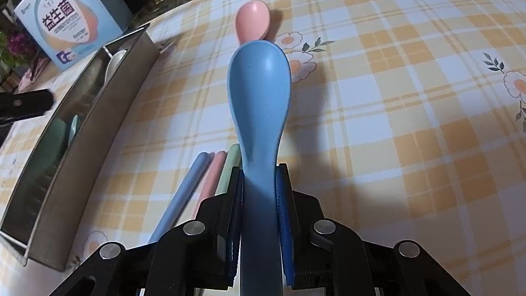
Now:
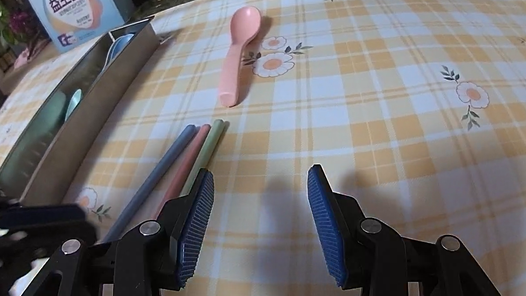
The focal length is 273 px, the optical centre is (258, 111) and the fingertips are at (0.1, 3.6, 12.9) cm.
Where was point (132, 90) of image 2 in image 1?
[133, 111]
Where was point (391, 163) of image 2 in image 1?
[447, 182]
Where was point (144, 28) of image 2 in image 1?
[140, 38]
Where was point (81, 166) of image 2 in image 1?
[87, 206]
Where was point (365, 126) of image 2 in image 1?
[411, 138]
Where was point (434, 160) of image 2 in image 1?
[494, 177]
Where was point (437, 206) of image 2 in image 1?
[500, 233]
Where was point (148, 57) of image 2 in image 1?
[148, 70]
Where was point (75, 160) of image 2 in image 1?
[80, 200]
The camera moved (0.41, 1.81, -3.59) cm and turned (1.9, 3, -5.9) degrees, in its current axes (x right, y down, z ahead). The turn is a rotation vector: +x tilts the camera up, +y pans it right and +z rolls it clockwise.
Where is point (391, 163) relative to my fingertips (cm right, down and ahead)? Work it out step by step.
Match in image 1: (447, 182)
Lens distortion: too large to triangulate
Depth by eye ≈ 14.7 cm
Right of the camera ≈ 8.0 cm
Down from the camera ≈ 3.1 cm
Offset = (right, down, depth) - fingertips = (8.0, 3.1, 14.7) - (0.1, 3.6, 12.9) = (7.9, -0.5, 1.8) cm
Between the fingers? no
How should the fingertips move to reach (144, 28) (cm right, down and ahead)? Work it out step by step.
Match in image 1: (140, 38)
Lens distortion: too large to triangulate
Depth by eye ≈ 30.9 cm
Right of the camera ≈ -14.2 cm
Down from the camera ≈ -10.4 cm
Offset = (right, down, depth) - fingertips = (-14.2, -10.4, 30.9) - (0.1, 3.6, 12.9) = (-14.3, -14.0, 18.0) cm
Between the fingers? no
